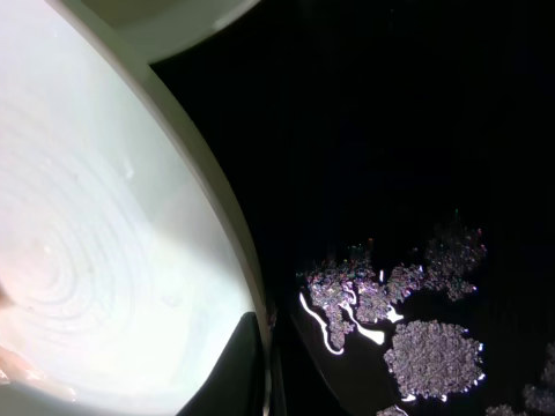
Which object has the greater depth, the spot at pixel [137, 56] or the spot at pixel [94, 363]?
spot at pixel [94, 363]
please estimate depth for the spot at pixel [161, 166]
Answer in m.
0.097
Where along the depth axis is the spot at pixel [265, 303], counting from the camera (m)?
0.115
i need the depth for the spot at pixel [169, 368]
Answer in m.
0.123
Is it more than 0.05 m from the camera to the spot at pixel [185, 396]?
Yes
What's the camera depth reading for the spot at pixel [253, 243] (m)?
0.110
